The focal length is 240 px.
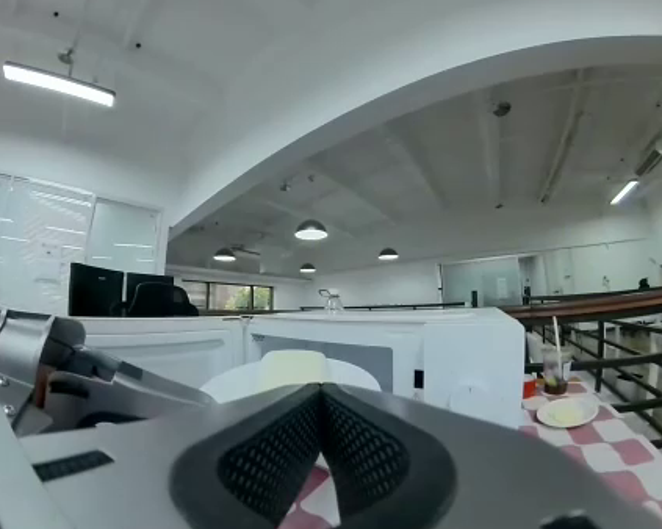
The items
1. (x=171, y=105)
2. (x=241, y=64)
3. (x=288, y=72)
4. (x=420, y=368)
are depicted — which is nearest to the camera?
(x=420, y=368)

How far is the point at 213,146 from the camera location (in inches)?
99.90

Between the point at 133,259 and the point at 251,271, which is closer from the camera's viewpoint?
the point at 133,259

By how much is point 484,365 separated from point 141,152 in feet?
13.516

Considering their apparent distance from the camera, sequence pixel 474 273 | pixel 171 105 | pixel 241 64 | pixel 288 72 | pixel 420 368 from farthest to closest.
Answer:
pixel 474 273, pixel 171 105, pixel 241 64, pixel 288 72, pixel 420 368

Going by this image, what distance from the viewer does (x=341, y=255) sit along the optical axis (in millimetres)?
6176

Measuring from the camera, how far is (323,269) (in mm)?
6122

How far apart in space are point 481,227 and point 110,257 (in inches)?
266.74

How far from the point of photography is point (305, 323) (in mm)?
350

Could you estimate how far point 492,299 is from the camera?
4.884 metres

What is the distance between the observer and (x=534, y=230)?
13.834 feet

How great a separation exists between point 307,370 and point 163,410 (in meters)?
0.104

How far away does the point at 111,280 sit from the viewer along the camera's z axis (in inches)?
45.90

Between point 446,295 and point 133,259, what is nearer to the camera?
point 133,259

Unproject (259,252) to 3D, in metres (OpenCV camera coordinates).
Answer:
(-1.803, -0.301, 5.763)

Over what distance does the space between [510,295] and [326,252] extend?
15.163 ft

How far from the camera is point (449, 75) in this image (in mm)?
960

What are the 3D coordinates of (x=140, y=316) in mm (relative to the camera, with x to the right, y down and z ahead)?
(-974, 262, 990)

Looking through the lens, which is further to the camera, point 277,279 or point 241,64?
point 277,279

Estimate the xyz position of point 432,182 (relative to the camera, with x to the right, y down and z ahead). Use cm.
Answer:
(195.4, -158.6, 424.2)

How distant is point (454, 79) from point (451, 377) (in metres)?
1.419

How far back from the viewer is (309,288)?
6.066 metres

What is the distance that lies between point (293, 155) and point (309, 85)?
1.937ft
